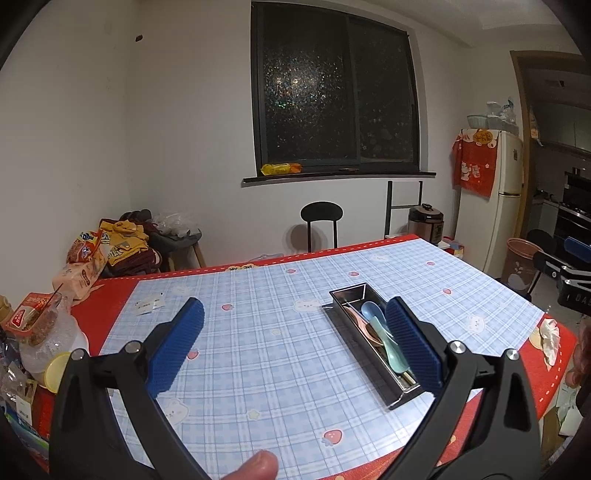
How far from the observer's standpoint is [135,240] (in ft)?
2.735

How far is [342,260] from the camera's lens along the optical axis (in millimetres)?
714

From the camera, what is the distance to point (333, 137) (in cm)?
150.1

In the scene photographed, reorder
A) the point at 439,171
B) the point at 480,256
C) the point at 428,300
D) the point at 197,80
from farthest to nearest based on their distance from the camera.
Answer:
the point at 439,171, the point at 480,256, the point at 197,80, the point at 428,300

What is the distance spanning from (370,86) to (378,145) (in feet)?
1.620

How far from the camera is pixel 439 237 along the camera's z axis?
4.539ft

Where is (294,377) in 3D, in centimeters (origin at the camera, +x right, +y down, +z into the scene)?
(-0.1, 22.9, 32.4)

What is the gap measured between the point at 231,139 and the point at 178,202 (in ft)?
1.628

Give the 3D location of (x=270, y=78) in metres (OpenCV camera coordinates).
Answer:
(-0.169, -1.052, 1.235)

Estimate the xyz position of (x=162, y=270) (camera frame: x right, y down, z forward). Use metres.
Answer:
(-0.704, 0.172, 1.052)

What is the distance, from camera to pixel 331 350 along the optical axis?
14.83 inches

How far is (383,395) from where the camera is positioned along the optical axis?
0.883 ft

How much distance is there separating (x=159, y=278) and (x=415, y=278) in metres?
0.784

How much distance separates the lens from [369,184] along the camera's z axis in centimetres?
155.3

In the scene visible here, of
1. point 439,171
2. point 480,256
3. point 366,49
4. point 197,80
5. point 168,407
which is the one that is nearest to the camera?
point 168,407

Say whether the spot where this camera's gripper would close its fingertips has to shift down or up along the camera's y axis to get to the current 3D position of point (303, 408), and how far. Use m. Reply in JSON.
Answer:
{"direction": "down", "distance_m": 0.216}

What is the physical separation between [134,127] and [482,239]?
2.700 meters

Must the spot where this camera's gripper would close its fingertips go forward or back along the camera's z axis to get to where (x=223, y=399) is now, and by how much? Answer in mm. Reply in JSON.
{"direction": "forward", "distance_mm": 146}

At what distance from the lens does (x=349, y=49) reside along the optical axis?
49.99 inches

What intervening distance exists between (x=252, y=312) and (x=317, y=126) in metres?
1.357

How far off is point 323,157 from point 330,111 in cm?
34.7

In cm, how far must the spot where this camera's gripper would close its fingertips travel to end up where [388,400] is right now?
28.5

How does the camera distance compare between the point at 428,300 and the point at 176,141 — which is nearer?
the point at 428,300

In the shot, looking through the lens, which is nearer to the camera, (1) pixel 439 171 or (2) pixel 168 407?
(2) pixel 168 407

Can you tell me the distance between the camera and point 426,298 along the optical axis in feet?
1.583

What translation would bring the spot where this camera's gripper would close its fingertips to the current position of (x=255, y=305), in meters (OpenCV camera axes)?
(-0.096, 0.126, 0.384)

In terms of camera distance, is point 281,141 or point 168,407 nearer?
point 168,407
